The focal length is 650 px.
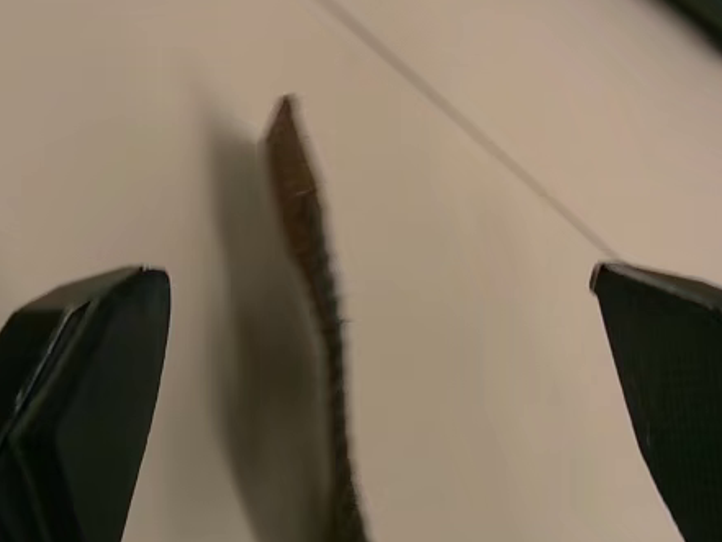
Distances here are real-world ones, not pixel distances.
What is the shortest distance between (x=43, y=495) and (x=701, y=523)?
0.234 ft

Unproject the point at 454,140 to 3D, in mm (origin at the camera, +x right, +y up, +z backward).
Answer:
(29, 41, -203)

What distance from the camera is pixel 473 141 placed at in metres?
0.21

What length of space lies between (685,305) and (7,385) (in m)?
0.07

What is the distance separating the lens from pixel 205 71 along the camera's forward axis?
0.17 metres

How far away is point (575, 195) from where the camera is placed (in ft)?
0.72

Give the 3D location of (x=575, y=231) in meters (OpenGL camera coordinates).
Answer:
(0.069, 0.013, -0.211)

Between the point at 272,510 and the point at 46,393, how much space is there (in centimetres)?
7.7

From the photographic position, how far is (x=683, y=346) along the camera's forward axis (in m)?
0.08

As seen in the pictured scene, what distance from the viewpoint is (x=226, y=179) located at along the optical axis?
156mm

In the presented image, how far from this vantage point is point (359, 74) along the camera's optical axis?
0.636 ft

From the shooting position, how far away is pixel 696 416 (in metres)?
0.07

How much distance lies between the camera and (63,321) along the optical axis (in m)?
0.07

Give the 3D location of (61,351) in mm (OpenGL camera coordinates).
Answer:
(-31, -8, -64)

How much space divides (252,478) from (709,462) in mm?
85

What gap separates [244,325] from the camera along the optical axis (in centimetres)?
14.2

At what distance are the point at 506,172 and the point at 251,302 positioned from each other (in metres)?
0.10

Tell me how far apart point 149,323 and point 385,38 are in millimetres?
145
